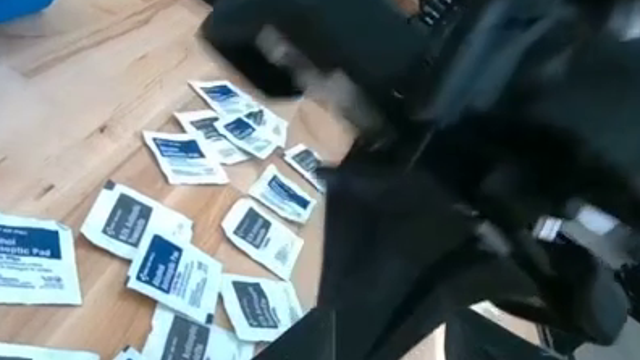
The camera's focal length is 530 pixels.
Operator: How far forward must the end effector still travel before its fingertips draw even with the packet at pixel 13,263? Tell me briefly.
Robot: Something like 12.1 cm.
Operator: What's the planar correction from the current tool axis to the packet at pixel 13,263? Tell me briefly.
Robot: The gripper should go 16.1 cm left and 3.4 cm down.
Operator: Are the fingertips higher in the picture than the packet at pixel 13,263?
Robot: No.
